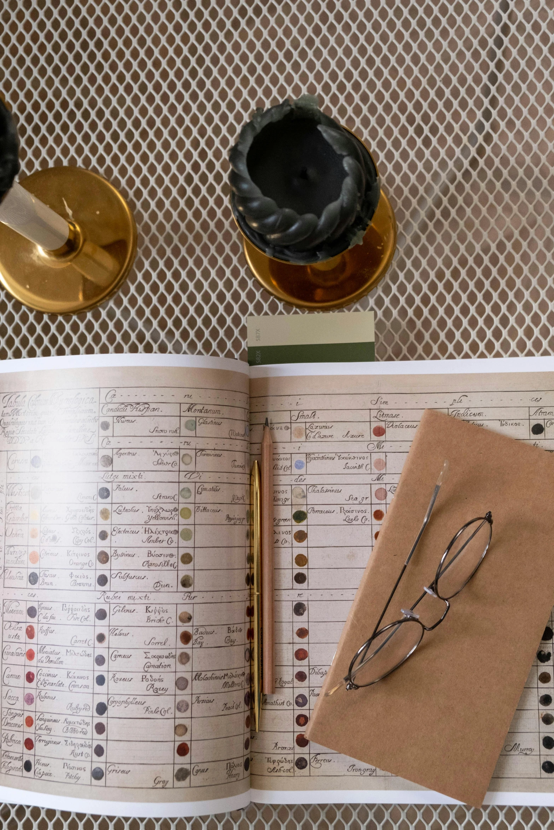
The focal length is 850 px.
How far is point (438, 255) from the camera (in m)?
0.555
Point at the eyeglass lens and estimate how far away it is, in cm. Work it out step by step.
Location: (462, 558)
Edge pixels: (441, 596), (484, 520)
Size in the image = sqrt((484 - 441)**2 + (596 - 520)**2) = 87 px
Real size ~ 5.3 cm
Depth = focal length * real size / size in the image = 850 * 5.3 / 87 = 51.8 cm
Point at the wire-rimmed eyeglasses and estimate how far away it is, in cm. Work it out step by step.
Location: (441, 588)
Edge pixels: (328, 696), (489, 510)
Size in the image = sqrt((489 - 328)**2 + (696 - 510)**2) = 246 px
Real size ~ 15.0 cm
Depth = focal length * real size / size in the image = 850 * 15.0 / 246 = 51.8 cm
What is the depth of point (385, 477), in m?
0.538
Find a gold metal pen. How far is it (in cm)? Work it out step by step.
Location: (255, 586)
Edge pixels: (255, 461), (257, 730)
Size in the image = sqrt((257 - 255)**2 + (730 - 461)**2) = 269 px
Real size ~ 16.8 cm
Depth = focal length * real size / size in the image = 850 * 16.8 / 269 = 53.1 cm
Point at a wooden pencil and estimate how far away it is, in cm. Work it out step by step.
Location: (267, 563)
Edge pixels: (267, 418), (267, 692)
Size in the image = 692 - 418 = 274 px
Real size ~ 17.1 cm
Depth = focal length * real size / size in the image = 850 * 17.1 / 274 = 53.0 cm
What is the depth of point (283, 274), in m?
0.535
